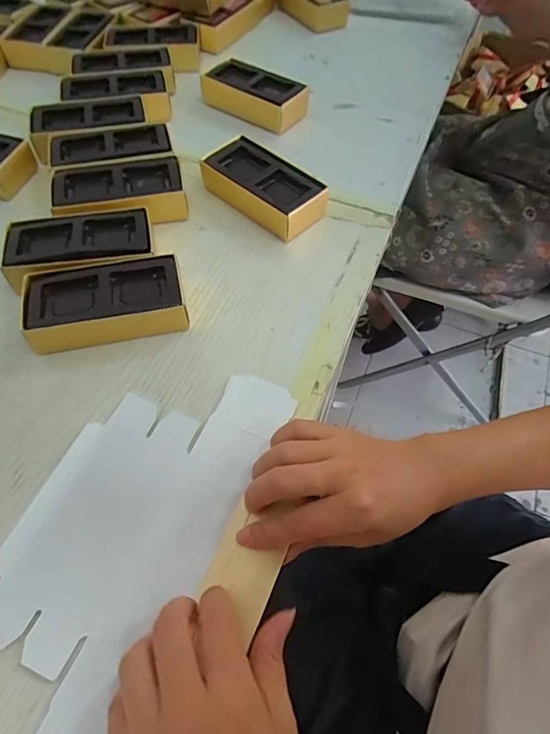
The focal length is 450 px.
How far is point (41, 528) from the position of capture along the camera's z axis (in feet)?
0.88

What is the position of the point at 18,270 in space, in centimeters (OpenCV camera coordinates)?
(-19.6, -7.4, 34.4)

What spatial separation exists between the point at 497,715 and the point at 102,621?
0.22m

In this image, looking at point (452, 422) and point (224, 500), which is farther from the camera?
point (452, 422)

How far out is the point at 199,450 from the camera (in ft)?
0.98

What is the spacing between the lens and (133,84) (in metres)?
0.51

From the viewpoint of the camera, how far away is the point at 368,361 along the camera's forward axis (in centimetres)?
113.0

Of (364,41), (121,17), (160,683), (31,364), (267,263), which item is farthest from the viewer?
(364,41)

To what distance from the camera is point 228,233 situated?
0.42 m

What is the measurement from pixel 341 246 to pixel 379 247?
3.4 cm

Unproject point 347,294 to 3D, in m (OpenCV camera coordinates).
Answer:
(0.061, -0.060, 0.376)

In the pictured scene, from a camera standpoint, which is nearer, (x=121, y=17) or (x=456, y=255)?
(x=121, y=17)

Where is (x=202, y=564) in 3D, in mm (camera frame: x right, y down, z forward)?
(-43, 118, 269)

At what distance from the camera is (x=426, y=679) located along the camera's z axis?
318 millimetres

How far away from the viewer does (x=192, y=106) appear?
0.54 meters

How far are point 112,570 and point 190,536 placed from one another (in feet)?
0.16

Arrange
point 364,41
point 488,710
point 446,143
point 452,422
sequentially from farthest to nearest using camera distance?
point 452,422, point 446,143, point 364,41, point 488,710

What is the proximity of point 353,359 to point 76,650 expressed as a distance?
0.97 meters

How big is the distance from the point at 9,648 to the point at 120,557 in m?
0.07

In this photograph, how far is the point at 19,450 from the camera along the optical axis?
30.1cm

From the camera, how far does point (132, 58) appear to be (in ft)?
1.74

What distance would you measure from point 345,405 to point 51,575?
925 millimetres

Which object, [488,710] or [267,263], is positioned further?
[267,263]
